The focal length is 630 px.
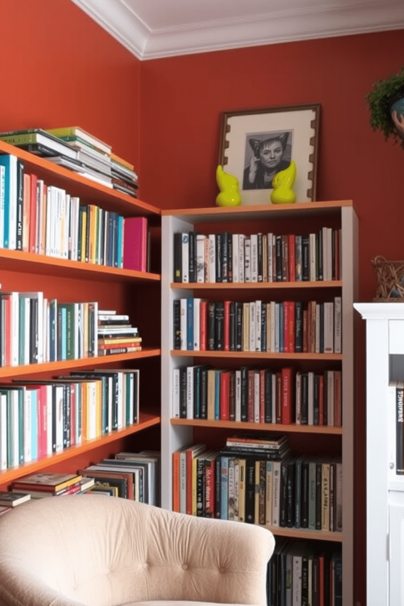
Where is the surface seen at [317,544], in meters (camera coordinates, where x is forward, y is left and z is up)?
(2.74, -0.50, -1.05)

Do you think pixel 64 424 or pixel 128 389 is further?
pixel 128 389

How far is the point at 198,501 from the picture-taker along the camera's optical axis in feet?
9.04

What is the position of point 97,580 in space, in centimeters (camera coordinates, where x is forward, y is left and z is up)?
(189, 31, -83)

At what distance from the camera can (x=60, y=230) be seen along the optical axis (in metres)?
2.10

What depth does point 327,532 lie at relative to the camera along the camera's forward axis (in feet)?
8.35

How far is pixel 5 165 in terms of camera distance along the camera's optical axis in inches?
71.0

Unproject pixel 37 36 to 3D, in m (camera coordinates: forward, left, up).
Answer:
(2.37, 0.62, 1.00)

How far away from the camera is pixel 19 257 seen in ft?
5.98

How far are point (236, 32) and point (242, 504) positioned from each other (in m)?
2.17

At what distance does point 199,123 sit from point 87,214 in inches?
41.5

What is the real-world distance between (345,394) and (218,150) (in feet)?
4.35

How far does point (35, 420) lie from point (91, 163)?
0.90 metres

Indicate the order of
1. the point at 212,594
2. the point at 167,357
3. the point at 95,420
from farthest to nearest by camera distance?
1. the point at 167,357
2. the point at 95,420
3. the point at 212,594

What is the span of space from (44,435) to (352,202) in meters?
1.52

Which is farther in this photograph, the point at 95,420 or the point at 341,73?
the point at 341,73

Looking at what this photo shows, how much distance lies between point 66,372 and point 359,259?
137 cm

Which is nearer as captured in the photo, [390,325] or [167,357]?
[390,325]

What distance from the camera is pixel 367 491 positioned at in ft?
7.32

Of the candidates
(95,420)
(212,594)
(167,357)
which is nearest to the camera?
(212,594)

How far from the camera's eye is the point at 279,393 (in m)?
2.65

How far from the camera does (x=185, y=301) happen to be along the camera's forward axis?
2.80m

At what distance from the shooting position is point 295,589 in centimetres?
263
